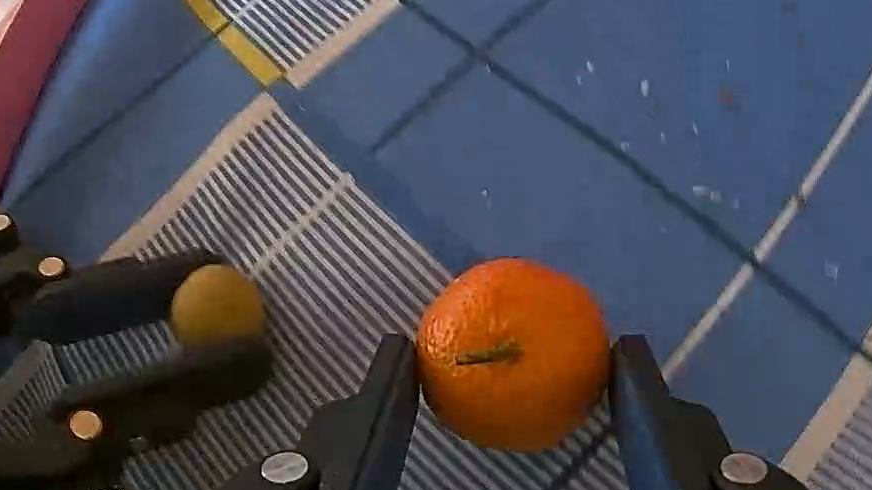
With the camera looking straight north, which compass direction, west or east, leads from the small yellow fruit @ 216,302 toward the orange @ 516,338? east
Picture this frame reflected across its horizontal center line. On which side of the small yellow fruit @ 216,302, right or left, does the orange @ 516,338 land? right
